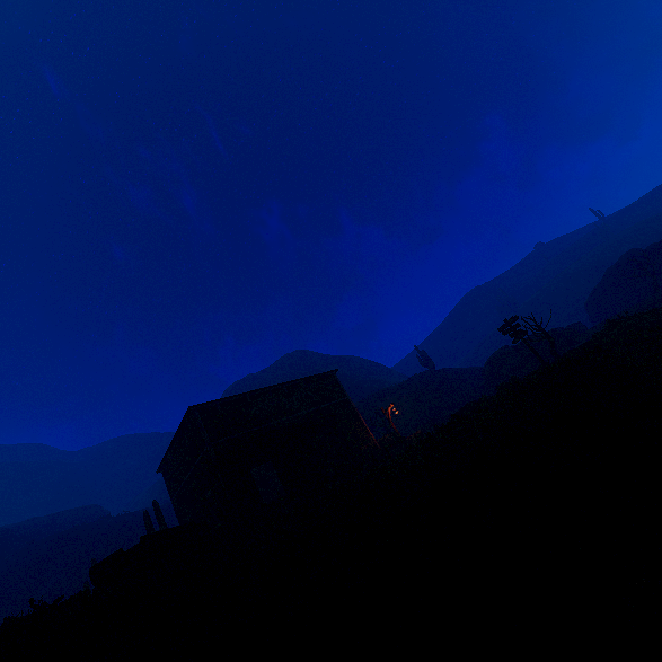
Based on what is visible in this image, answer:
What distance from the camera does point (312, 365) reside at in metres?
68.9

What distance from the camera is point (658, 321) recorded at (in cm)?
1588

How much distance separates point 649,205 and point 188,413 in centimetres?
9964

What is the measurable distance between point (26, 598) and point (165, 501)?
24.2 metres

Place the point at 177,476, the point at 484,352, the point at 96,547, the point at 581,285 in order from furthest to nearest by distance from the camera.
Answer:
the point at 484,352, the point at 581,285, the point at 96,547, the point at 177,476

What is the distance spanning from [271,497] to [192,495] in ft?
23.6

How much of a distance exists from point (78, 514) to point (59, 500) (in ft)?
107

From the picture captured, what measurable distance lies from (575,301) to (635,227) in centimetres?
1630

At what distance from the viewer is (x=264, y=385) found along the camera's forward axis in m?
65.2

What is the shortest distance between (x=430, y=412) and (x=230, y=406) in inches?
957

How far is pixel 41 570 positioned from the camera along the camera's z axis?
34590 millimetres

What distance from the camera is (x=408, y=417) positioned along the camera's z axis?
37.9m

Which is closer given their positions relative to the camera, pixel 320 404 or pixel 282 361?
pixel 320 404

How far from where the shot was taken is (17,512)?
224ft

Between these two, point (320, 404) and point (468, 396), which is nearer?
point (320, 404)

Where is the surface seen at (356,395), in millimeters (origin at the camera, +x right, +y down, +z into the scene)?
(3678, 9333, 51769)

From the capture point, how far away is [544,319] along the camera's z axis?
61.7 metres

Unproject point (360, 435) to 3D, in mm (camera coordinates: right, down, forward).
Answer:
(1833, 6677, 22749)

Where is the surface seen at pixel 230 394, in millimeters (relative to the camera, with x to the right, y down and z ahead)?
(-19765, 12513, 70796)

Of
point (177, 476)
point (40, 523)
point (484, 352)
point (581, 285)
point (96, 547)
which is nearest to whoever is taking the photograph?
point (177, 476)

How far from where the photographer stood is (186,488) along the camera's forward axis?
2032 cm

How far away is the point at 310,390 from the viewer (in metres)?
23.1

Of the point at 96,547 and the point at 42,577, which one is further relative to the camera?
the point at 96,547
